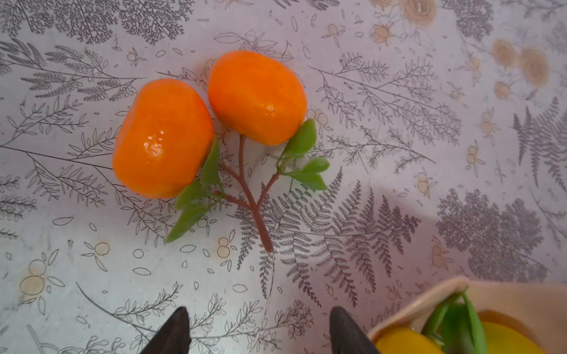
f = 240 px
What's the range from the camera to the oranges at [166, 136], in centimetres? 11.2
Camera-to-stem at [257, 210] range, in centimetres? 15.8
If I'm looking through this camera, how far away is the surface at [366, 277], in centimetres? 19.4
the depth at the surface at [308, 323], in centimetres? 17.6
what's the real distance the surface at [366, 277] to the stem at [257, 210]
Report lengths in centimetres. 10.4
Depth of the surface at [85, 41] from the viewer, in centimetres? 15.3
How far back from the lens is the surface at [312, 103], in centimetres? 19.7
